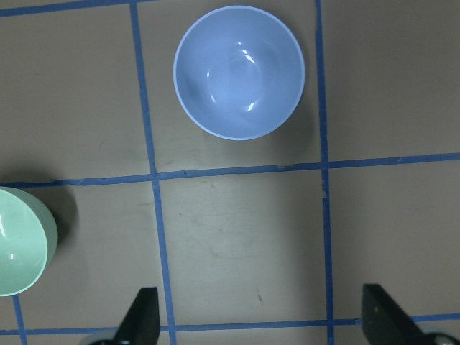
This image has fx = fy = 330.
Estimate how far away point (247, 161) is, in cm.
46.3
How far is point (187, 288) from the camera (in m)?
0.499
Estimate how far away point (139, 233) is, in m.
0.486
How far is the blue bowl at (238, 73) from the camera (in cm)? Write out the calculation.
Actual span ≈ 16.1 cm
Opposite edges: (173, 72), (304, 72)
Apparent span = 304 - 173 = 131 px
Depth = focal length × actual span / apparent span = 330 × 16.1 / 131 = 40.6 cm
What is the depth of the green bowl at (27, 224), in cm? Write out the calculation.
Actual span ≈ 12.5 cm
Opposite edges: (28, 193), (28, 287)
Apparent span = 287 - 193 = 94 px
Depth = focal length × actual span / apparent span = 330 × 12.5 / 94 = 43.9 cm
